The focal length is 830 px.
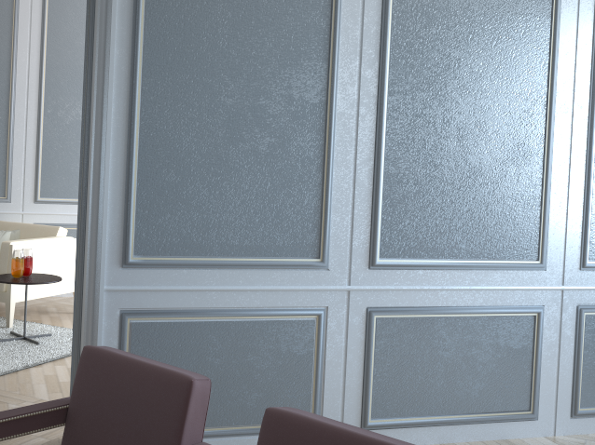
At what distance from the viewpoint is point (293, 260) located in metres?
3.27

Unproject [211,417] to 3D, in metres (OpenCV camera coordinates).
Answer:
(-0.33, 0.75, 3.21)

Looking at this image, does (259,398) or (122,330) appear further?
(259,398)

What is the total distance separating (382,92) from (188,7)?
2.79 ft

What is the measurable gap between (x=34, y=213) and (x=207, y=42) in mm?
3779

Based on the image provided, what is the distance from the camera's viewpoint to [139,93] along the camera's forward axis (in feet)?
9.83

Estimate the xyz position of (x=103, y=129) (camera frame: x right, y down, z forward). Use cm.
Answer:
(-71, -34, 297)

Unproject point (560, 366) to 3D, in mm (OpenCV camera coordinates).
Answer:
(1162, 634, 3762)

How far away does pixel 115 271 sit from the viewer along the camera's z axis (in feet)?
9.93

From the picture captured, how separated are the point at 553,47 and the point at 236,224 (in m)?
1.60

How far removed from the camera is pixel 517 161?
11.8 ft

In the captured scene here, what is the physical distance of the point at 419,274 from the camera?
348 cm

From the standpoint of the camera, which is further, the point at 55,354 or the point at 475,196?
the point at 55,354

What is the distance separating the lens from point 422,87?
3408 mm

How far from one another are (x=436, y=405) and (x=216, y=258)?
1.16m

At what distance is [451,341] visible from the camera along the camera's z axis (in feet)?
11.7

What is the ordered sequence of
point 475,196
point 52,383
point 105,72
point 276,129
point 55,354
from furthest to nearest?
point 55,354
point 52,383
point 475,196
point 276,129
point 105,72

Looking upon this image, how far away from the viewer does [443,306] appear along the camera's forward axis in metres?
3.53

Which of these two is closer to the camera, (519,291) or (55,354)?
(519,291)

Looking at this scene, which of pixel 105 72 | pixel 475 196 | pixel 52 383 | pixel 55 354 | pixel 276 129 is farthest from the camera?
pixel 55 354

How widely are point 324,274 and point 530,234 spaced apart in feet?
3.18

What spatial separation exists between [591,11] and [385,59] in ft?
3.40

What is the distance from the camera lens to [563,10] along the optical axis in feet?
11.9
